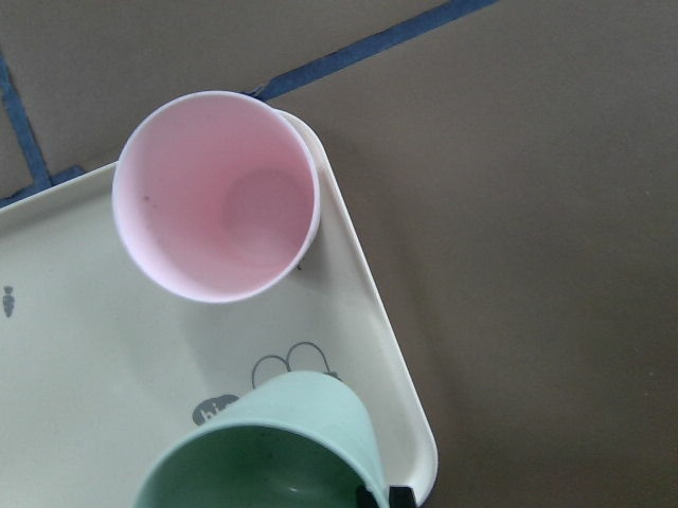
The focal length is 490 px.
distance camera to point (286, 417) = 0.185 m
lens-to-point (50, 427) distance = 0.271 m
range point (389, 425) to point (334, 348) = 0.049 m
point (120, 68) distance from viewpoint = 0.269 m
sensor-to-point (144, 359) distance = 0.266 m
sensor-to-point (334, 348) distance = 0.258 m
